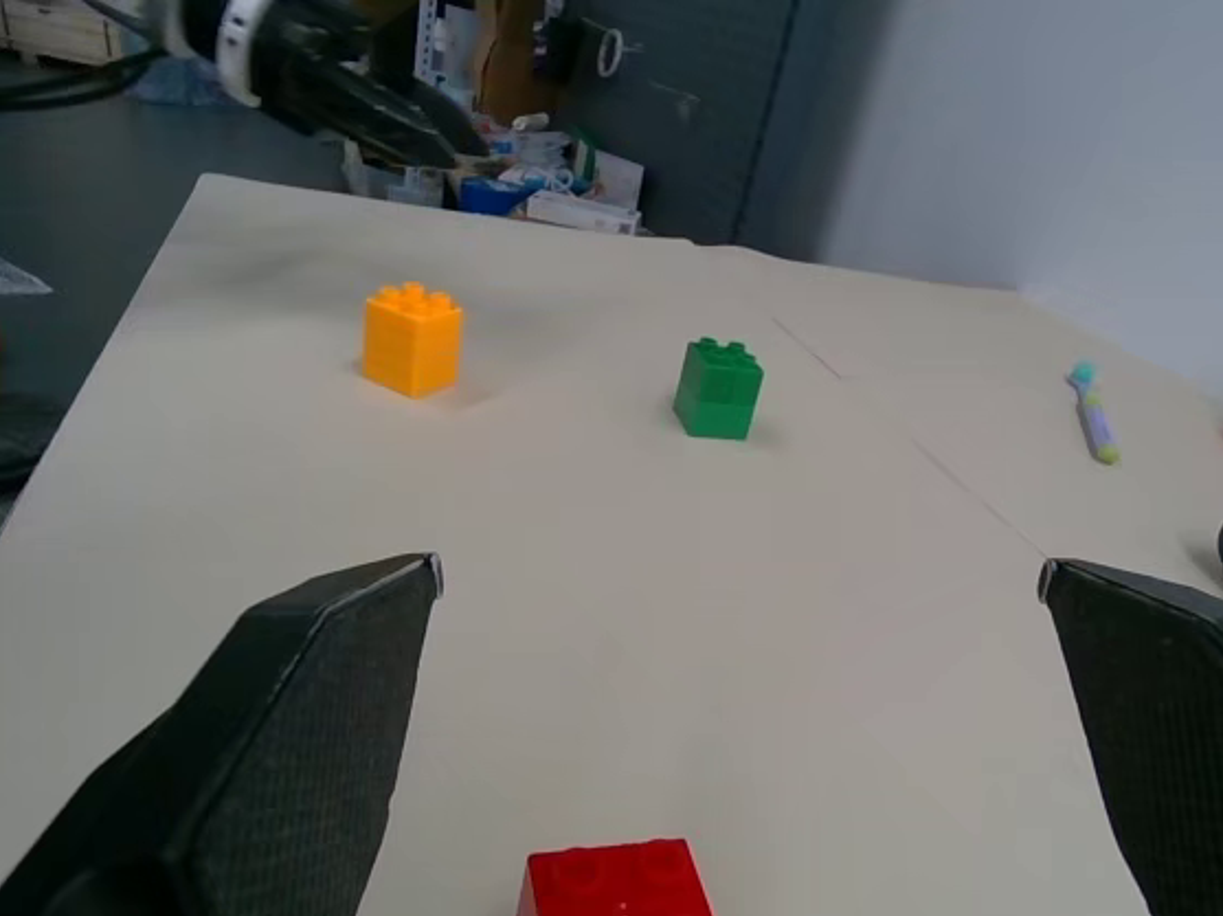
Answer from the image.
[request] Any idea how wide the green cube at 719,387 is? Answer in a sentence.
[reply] The span of the green cube at 719,387 from edge to edge is 3.8 centimeters.
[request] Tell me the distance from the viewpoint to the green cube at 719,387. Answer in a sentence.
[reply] The camera is separated from the green cube at 719,387 by 40.9 centimeters.
